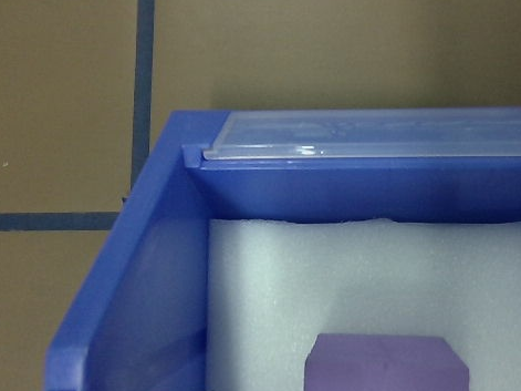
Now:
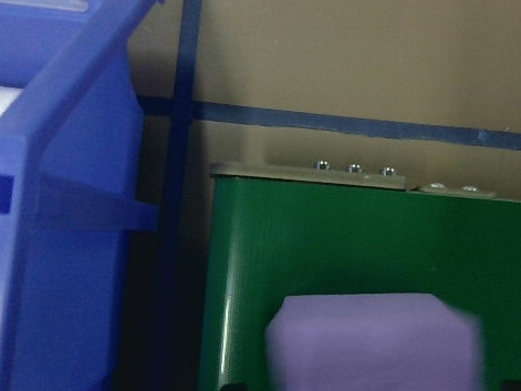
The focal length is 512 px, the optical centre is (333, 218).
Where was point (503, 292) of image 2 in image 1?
out of view
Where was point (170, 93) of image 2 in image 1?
out of view
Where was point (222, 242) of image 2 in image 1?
out of view
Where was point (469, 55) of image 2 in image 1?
out of view
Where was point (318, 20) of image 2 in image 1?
out of view
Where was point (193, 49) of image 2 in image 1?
out of view
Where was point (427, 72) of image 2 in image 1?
out of view
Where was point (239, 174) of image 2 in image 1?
out of view
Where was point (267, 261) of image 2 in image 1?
out of view
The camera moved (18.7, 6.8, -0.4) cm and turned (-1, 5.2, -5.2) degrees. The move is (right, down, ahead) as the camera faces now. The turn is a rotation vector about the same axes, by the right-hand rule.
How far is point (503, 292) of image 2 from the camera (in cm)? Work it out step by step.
Match in image 1: out of view, so can't triangulate
Depth: about 20.8 cm
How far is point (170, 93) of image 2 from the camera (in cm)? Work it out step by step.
Match in image 1: out of view, so can't triangulate
Depth: about 27.4 cm
